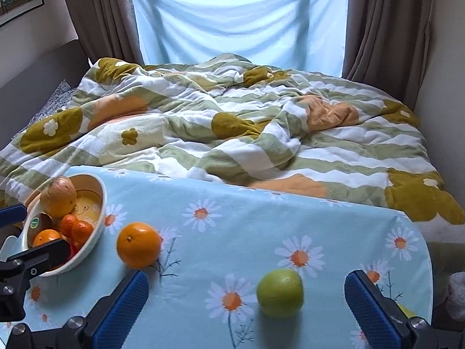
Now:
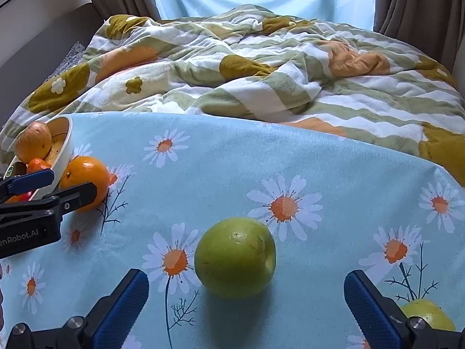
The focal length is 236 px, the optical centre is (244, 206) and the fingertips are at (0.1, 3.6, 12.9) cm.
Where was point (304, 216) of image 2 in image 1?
[313, 262]
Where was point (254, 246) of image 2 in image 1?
[298, 285]
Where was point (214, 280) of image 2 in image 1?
[275, 307]
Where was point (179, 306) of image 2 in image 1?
[240, 330]
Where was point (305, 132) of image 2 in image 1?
[305, 200]
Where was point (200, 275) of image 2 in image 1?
[258, 307]
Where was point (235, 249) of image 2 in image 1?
[288, 288]
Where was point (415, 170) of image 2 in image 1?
[382, 221]
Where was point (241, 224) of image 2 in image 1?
[287, 273]
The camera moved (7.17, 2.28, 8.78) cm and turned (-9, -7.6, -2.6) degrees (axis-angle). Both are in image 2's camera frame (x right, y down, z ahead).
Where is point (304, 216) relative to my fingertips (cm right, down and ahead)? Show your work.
Match in image 1: (313, 262)
Lens distortion: too large to triangulate
Estimated depth: about 18.3 cm
Right of the camera = (x - centre x) * depth / focal length = (304 - 244) * 18.3 / 236 = 4.7 cm
Down from the camera = (y - centre y) * depth / focal length = (216 - 206) * 18.3 / 236 = 0.8 cm
Offset = (right, down, depth) - fingertips = (4.7, 0.8, 18.3) - (0.1, 3.6, 12.9) = (4.6, -2.8, 5.4) cm
Between the fingers? no
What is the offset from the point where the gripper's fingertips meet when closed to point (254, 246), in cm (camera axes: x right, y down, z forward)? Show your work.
Match in image 1: (298, 285)
Lens distortion: small
Without the rotation = (298, 285) rotated by (9, 7.6, 2.6) degrees = (326, 251)
Shift in x = 326 - 254 = 72 px
Pixels from centre = 326 - 244 = 82 px
Depth = (focal length * move right - pixels from centre * move ahead) / shift = (236 * 7.17 - 82 * 8.78) / 72 = (1692.12 - 719.96) / 72 = 972.16 / 72 = 13.5 cm
Right of the camera = (x - centre x) * depth / focal length = (254 - 244) * 13.5 / 236 = 0.6 cm
Down from the camera = (y - centre y) * depth / focal length = (246 - 206) * 13.5 / 236 = 2.3 cm
Offset = (right, down, depth) - fingertips = (0.6, 2.3, 13.5) - (0.1, 3.6, 12.9) = (0.5, -1.3, 0.6) cm
Between the fingers? maybe
